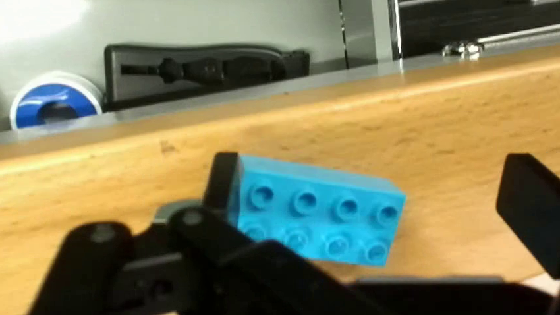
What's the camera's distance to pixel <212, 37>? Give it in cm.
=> It's 30.4 cm away.
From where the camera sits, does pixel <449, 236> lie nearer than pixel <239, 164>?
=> no
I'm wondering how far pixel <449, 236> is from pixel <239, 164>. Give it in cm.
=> The distance is about 10.7 cm.
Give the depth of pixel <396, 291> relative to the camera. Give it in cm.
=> The camera is 9.2 cm from pixel <396, 291>.
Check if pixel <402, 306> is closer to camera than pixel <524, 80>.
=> yes
